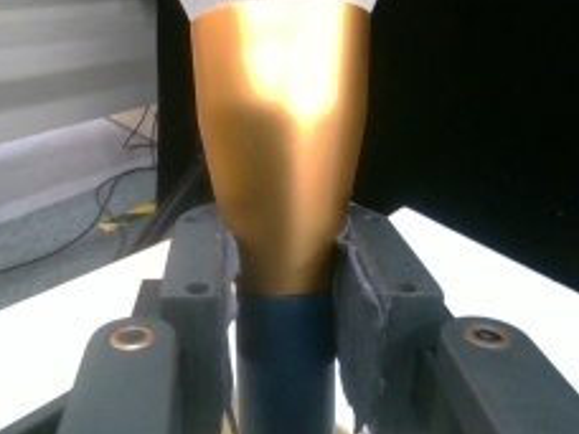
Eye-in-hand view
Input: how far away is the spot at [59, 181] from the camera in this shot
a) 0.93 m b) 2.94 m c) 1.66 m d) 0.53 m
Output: c)
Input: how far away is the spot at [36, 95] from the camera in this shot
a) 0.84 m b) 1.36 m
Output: b)
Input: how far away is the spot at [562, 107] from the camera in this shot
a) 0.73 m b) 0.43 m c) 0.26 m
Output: a)
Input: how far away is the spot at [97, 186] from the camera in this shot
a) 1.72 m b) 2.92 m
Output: a)
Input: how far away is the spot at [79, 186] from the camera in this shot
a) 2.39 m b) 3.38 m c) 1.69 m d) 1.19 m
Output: c)
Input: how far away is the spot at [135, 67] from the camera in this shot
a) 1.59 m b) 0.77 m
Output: a)
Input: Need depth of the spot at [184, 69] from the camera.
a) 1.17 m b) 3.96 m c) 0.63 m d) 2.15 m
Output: a)
